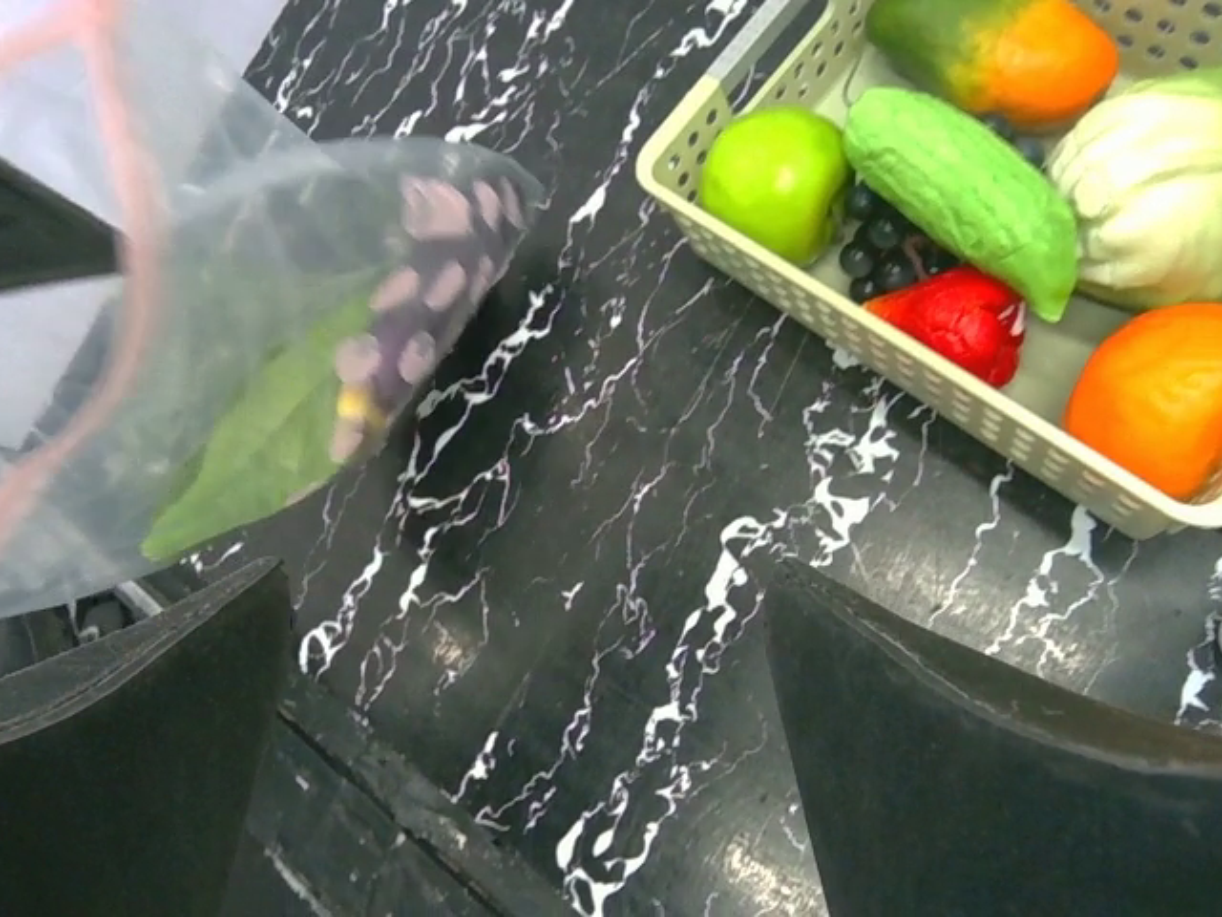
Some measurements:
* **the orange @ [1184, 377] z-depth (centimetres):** 30.0
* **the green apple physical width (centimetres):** 6.7
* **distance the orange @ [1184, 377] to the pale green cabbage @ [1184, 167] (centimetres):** 8.0
